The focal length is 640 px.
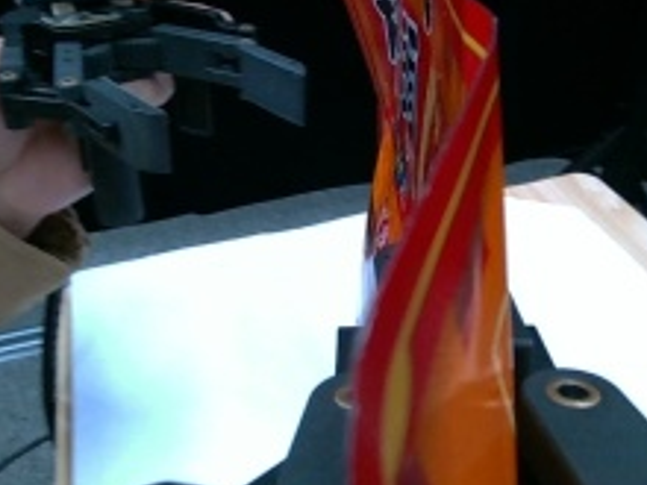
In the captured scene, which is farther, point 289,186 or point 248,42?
point 289,186

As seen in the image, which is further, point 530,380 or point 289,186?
point 289,186

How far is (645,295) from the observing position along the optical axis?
55.0cm

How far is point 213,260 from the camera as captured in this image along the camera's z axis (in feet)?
2.000

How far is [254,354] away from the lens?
518 mm

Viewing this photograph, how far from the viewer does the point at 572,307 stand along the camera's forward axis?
1.783 ft

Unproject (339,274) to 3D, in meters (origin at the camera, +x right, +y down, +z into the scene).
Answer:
(0.016, 0.030, 0.589)

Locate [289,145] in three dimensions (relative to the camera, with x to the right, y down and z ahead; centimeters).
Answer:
(-6.8, -20.5, 135.8)

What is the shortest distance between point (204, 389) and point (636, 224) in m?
0.469

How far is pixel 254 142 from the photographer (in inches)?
52.11

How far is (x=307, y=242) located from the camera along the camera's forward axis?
626mm

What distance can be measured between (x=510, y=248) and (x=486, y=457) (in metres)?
0.574

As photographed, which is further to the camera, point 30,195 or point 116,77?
point 30,195

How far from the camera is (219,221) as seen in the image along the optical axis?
137.3 centimetres

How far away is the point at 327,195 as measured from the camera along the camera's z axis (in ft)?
4.720

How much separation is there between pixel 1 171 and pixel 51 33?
92 mm

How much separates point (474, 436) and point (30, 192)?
1.114ft
